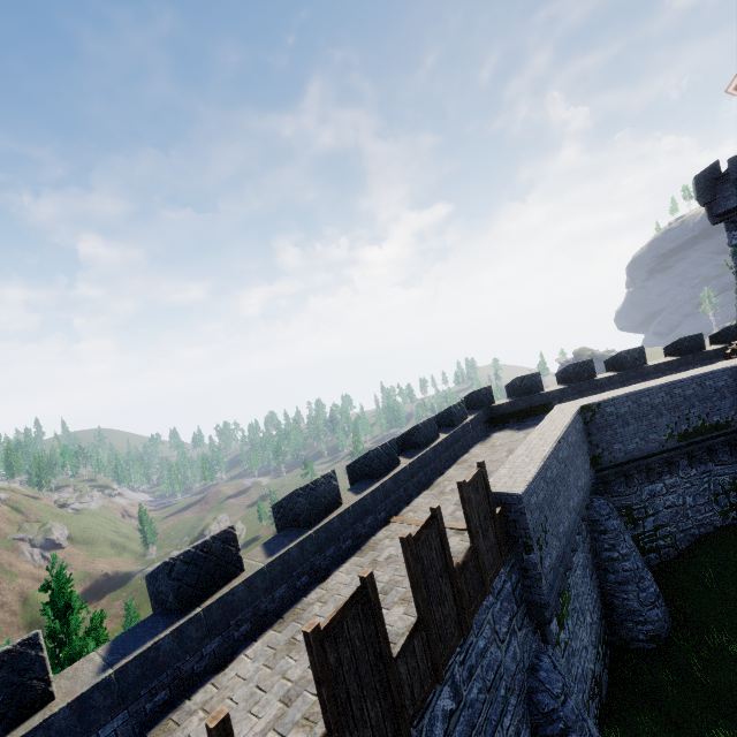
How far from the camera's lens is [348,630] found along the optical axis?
426cm

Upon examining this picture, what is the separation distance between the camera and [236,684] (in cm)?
593

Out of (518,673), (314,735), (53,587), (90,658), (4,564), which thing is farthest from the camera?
(4,564)

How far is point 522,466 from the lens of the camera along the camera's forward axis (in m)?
9.50

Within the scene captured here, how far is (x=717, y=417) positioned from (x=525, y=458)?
1125 centimetres

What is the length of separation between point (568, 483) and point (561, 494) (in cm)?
97

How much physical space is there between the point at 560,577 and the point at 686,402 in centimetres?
1089

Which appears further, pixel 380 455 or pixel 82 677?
pixel 380 455

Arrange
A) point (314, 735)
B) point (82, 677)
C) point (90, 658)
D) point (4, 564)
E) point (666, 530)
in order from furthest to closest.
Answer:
point (4, 564) > point (666, 530) > point (90, 658) > point (82, 677) > point (314, 735)

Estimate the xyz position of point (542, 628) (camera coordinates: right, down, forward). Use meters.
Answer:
(4.09, 6.08, 8.63)

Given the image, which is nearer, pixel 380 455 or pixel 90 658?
pixel 90 658

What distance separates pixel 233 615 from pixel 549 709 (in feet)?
22.1

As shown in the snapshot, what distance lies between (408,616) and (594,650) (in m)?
9.99

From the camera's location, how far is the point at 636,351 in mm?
19406

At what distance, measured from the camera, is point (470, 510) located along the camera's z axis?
6.92 m

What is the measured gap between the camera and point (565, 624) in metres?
10.3

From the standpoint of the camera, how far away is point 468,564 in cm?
657

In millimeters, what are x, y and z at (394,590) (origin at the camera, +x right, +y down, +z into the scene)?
(517, 4425, 7355)

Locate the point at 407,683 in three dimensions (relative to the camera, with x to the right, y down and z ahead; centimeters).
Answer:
(51, 415, 486)

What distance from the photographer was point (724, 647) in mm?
11859

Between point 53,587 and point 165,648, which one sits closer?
point 165,648

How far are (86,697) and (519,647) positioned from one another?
772 centimetres

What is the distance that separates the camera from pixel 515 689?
7332 mm
